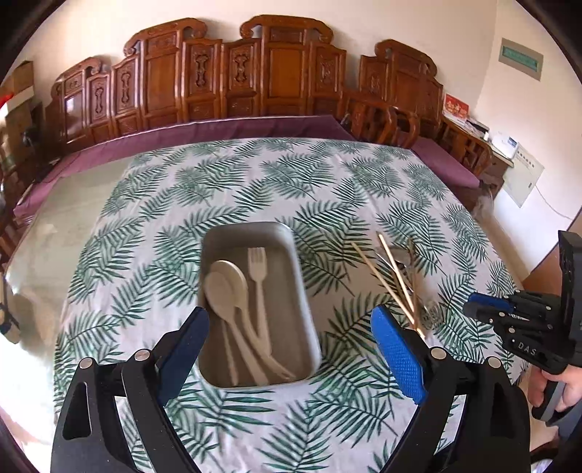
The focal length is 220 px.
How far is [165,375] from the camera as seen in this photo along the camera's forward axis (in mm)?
66

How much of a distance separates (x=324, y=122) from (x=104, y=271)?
116.8 centimetres

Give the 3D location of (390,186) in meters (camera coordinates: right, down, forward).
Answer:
(0.252, -0.153, 0.509)

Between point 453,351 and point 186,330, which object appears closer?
point 186,330

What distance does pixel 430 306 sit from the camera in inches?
11.86

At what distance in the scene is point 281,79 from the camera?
38.58 inches

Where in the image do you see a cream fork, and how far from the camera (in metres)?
[258, 269], 0.310 metres

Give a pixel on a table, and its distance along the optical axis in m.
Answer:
[109,203], 0.389 m

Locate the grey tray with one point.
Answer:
(299, 286)

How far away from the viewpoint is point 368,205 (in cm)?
44.5

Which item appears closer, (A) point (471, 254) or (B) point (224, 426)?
(B) point (224, 426)

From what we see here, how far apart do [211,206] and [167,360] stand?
0.365m

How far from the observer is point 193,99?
95.1cm

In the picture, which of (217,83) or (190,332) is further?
(217,83)

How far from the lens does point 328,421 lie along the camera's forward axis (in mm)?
195

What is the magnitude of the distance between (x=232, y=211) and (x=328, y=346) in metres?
0.280

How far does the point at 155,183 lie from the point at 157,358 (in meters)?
0.492

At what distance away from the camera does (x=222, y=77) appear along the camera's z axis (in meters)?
0.912

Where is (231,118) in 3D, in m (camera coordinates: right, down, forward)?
(-0.321, -0.706, 1.044)

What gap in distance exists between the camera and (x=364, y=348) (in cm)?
25.7
